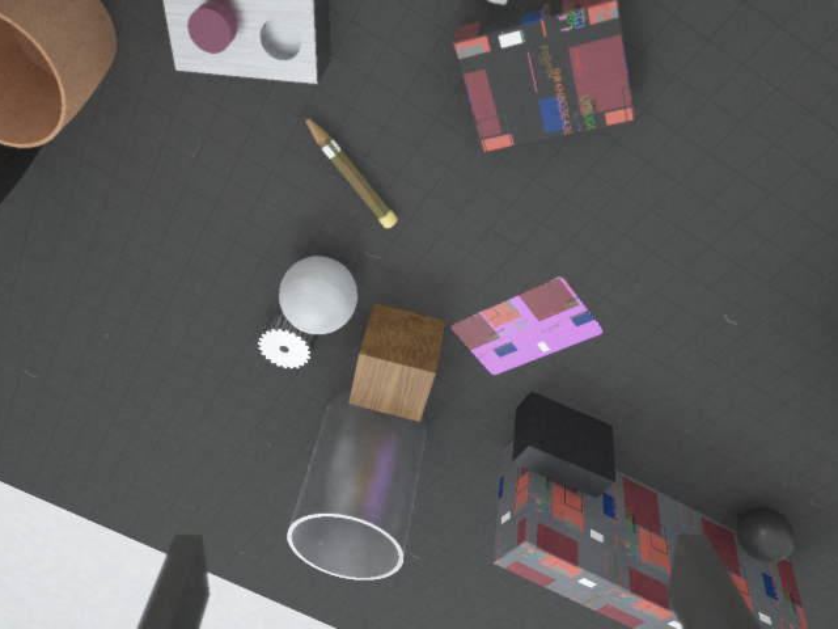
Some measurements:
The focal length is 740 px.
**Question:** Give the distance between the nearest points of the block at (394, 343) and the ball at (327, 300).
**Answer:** 14 mm.

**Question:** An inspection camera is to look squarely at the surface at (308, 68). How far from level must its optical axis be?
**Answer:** 89 deg.

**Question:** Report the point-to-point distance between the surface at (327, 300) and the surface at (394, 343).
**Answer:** 57 mm.

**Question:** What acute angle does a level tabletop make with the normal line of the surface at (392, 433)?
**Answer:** 0 deg.

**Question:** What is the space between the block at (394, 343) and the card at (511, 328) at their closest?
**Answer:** 5 mm.

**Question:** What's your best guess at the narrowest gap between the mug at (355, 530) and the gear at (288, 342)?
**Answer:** 51 mm.

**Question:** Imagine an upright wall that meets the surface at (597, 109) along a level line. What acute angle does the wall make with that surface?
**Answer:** 90 deg.

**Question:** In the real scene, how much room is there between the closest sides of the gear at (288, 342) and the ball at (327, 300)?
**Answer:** 22 mm.

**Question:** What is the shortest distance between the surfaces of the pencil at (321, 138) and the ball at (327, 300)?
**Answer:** 38 mm.

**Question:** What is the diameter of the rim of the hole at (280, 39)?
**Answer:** 21 mm.

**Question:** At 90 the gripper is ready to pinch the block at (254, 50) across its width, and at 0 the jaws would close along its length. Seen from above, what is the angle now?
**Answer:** 1 deg.

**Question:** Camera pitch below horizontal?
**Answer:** 48 deg.

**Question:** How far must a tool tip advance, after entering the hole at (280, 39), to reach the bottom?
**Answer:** 8 mm.

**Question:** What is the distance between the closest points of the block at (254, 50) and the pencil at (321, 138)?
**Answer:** 29 mm.

